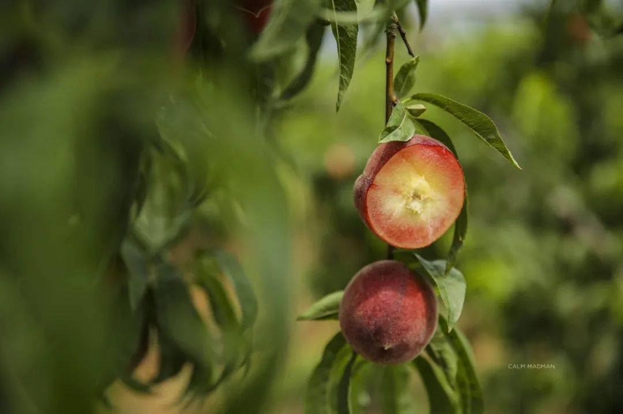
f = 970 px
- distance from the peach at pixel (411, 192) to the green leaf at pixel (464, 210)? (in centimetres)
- Approx. 3.4 cm
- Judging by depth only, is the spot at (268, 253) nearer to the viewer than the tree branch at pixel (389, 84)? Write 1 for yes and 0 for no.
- 1
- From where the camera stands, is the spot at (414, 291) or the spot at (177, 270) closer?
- The spot at (414, 291)
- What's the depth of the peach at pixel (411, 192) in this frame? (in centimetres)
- Approx. 58.8 cm
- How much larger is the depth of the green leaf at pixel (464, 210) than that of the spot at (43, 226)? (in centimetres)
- Approx. 20.3 cm
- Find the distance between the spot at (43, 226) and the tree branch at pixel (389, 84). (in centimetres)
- Approx. 26.9 cm
